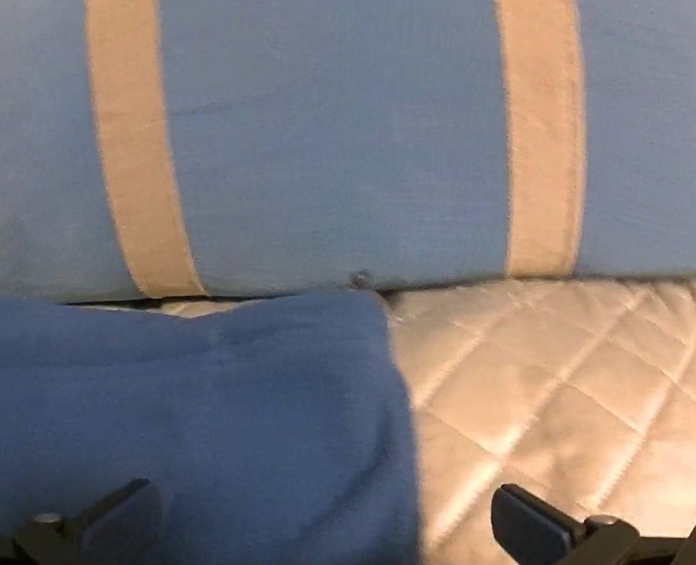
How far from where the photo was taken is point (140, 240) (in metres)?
0.291

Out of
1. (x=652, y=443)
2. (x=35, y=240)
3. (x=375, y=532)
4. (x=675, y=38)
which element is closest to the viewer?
(x=375, y=532)

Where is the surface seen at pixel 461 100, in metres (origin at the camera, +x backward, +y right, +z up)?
(-0.246, 0.056, 0.091)

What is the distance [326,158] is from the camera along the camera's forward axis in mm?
263

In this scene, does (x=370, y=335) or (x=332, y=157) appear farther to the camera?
(x=332, y=157)

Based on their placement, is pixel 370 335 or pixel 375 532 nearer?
pixel 375 532

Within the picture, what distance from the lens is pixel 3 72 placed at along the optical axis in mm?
258

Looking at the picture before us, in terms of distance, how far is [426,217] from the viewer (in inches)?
10.73

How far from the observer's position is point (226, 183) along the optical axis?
272 millimetres

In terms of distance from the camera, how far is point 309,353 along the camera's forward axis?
207 millimetres

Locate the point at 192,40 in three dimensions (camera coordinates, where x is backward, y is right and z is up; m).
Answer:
(-0.244, -0.078, 0.129)

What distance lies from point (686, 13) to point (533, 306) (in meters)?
0.194

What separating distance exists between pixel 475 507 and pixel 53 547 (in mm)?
150

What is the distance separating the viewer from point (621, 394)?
0.678 ft

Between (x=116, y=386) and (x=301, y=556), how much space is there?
0.358 ft

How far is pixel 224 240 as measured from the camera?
11.29 inches

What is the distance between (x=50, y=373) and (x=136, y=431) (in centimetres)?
6.3

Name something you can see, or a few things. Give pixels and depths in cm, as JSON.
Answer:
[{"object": "bedspread", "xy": [612, 392], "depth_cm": 20.8}]
